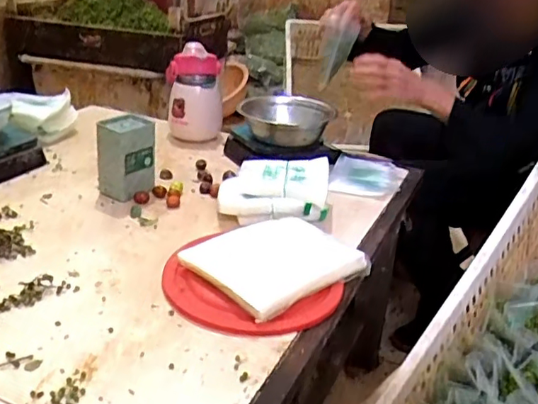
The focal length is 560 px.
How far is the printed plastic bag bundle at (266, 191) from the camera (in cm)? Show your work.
Endpoints: (218, 193), (328, 189)
Real size ≈ 17.8 cm
Size in pixels = √((328 - 218)² + (193 - 189)²) = 110 px
Distance from the camera = focal length × real size / size in pixels = 560 × 17.8 / 110 = 90.6 cm
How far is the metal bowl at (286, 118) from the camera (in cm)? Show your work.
Endpoints: (237, 111), (335, 111)
Real size ≈ 19.2 cm
Size in pixels = 335 - 237 = 98 px
Distance from the camera = focal length × real size / size in pixels = 560 × 19.2 / 98 = 109.7 cm
